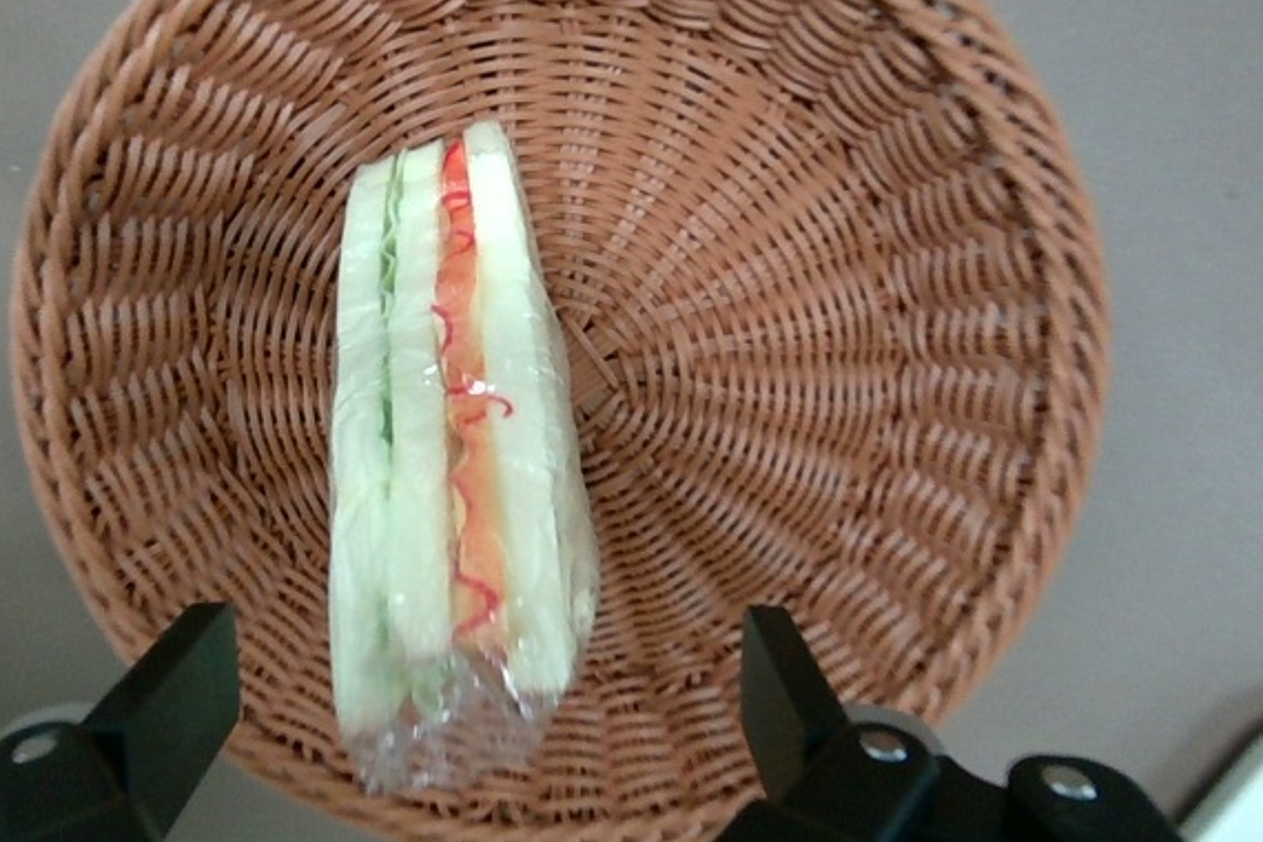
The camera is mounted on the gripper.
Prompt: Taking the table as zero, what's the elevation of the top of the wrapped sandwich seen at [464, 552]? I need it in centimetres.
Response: 13.0 cm.

